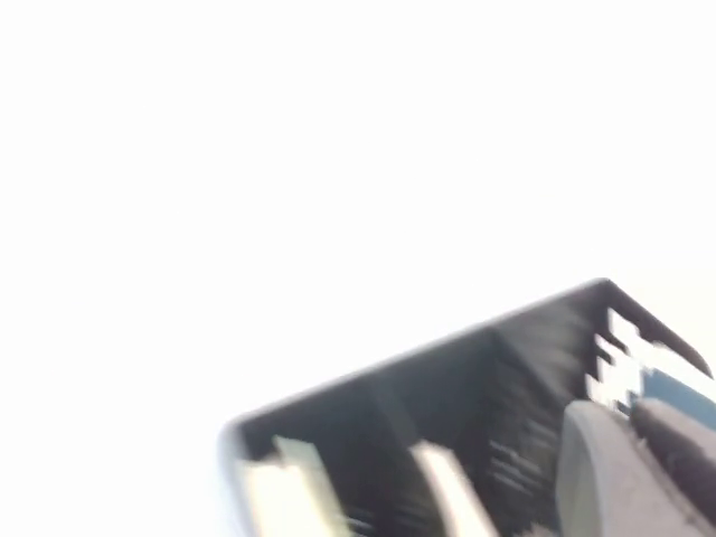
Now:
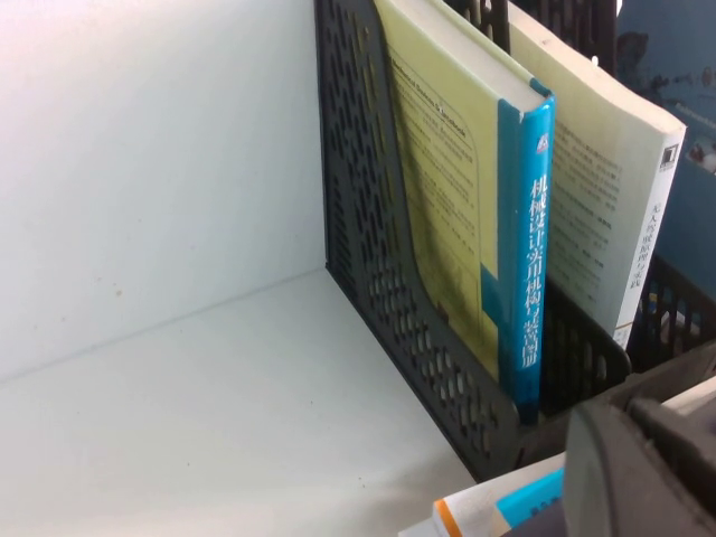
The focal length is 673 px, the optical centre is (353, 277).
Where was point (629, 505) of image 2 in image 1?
on the gripper
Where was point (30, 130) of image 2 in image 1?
out of view
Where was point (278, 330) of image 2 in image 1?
out of view
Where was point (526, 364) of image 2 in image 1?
out of view
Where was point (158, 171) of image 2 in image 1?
out of view
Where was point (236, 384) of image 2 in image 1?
out of view
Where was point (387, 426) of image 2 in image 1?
out of view
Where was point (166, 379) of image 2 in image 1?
out of view
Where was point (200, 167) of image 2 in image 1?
out of view
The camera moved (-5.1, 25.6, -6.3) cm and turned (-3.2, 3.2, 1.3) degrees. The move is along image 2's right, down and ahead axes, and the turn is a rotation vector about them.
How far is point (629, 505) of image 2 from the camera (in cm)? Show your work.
Match in image 1: it moves with the camera, so can't triangulate
Depth ≈ 7.9 cm
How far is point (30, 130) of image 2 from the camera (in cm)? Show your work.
Match in image 1: out of view, so can't triangulate
Depth ≈ 43.0 cm
